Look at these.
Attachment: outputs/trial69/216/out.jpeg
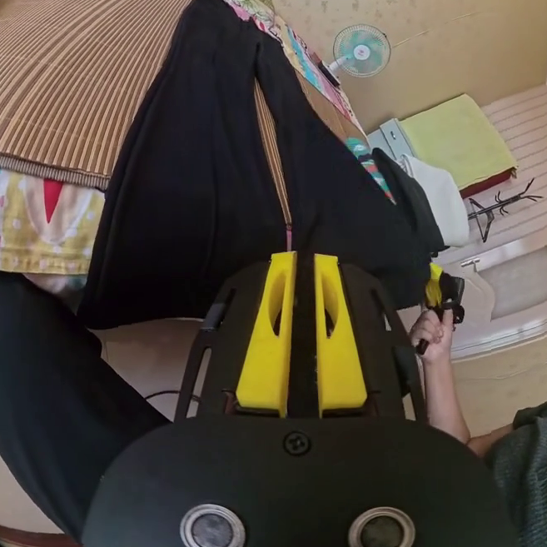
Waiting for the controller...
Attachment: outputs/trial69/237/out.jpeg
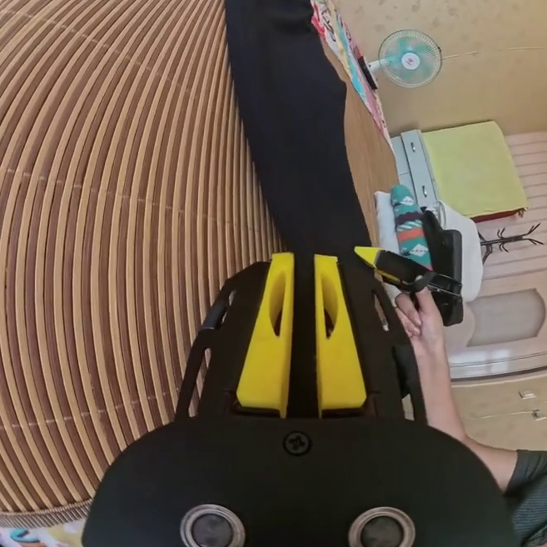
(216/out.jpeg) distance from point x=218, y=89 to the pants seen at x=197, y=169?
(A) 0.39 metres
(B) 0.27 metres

(B) 0.27 metres

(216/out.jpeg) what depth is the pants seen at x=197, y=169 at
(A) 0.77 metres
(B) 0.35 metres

(B) 0.35 metres

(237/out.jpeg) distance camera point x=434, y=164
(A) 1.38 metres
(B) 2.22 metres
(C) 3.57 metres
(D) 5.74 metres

(B) 2.22 metres

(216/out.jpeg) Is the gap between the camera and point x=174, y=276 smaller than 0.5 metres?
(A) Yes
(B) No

(A) Yes

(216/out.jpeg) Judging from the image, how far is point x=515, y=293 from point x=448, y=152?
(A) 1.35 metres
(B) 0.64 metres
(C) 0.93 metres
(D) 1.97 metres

(D) 1.97 metres

